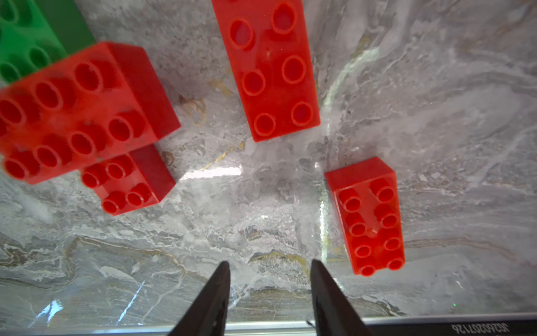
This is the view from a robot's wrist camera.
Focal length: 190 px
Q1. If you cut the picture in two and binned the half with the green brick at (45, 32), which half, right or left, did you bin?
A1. left

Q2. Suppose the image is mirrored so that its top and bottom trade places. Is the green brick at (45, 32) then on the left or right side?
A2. left

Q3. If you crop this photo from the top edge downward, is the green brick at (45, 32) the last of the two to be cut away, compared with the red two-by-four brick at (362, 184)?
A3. no

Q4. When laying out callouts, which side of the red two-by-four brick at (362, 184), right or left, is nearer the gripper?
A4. left

